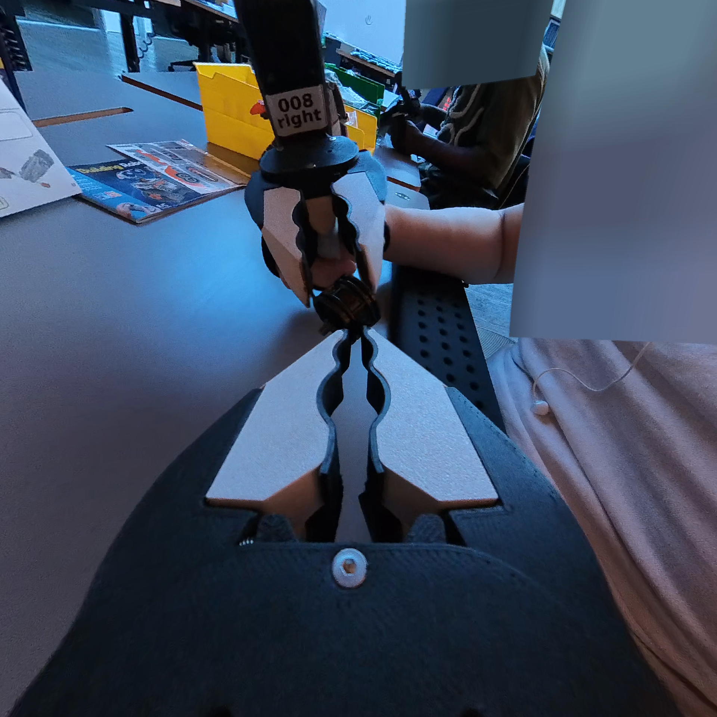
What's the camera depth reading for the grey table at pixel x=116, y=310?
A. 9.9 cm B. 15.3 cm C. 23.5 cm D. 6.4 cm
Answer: C
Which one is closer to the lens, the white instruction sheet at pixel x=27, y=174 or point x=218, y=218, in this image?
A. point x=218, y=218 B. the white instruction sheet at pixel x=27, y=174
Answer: B
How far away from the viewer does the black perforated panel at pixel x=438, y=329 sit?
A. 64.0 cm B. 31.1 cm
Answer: B
